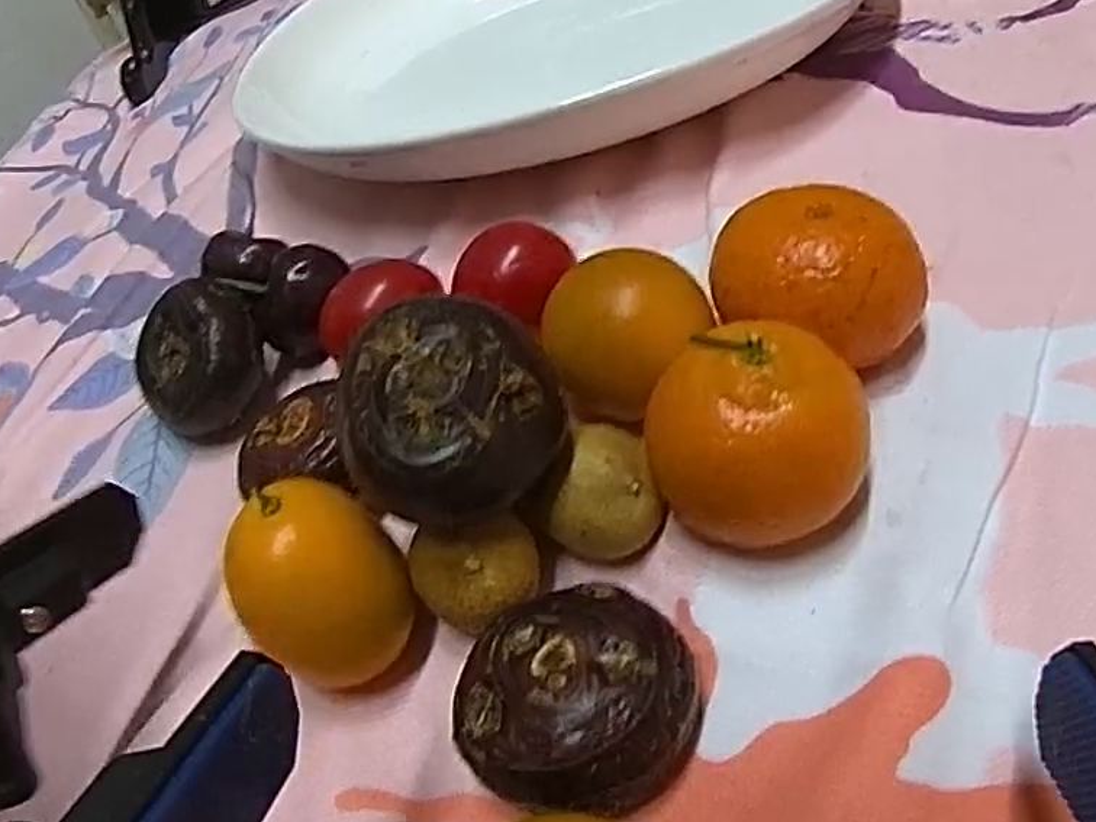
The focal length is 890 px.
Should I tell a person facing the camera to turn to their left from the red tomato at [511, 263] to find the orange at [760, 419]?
yes

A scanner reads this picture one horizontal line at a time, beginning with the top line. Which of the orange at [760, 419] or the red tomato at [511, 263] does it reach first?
the red tomato

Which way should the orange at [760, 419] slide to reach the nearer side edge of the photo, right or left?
right

